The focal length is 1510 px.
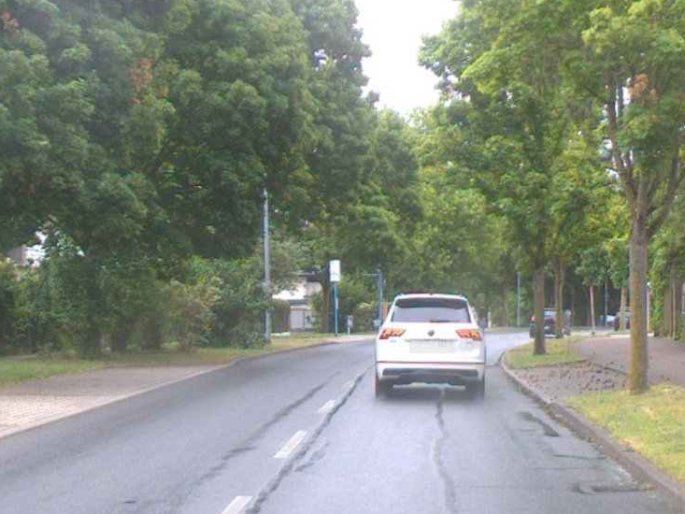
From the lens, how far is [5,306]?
42915mm

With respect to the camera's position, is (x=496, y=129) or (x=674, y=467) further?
(x=496, y=129)

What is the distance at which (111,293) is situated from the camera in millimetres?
35221

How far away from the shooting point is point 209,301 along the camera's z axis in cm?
4247

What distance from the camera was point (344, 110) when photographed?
54.3m

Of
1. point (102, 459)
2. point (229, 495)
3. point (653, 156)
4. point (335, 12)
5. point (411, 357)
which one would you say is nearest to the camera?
point (229, 495)

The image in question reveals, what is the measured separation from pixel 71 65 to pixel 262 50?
454 inches

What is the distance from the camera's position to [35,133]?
24289 millimetres

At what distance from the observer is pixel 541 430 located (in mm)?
18718

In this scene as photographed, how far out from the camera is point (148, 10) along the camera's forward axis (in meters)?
28.0

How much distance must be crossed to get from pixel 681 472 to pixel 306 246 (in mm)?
56948

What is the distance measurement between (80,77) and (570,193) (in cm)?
1624

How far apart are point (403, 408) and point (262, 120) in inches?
588

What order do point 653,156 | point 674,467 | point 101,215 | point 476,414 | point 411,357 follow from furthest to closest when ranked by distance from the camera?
1. point 101,215
2. point 411,357
3. point 476,414
4. point 653,156
5. point 674,467

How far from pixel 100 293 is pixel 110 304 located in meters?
0.69

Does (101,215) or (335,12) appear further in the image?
(335,12)

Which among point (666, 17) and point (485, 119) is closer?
point (666, 17)

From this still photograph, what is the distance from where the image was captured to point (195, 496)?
12147 mm

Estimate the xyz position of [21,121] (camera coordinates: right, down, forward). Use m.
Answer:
(-5.08, -2.04, 24.40)

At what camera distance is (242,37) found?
1405 inches

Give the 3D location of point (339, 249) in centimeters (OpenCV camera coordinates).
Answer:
(-11, -34, 7241)

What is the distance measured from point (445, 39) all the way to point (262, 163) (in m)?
8.52

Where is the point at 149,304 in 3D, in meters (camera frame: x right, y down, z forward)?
(-4.51, 1.07, 35.99)
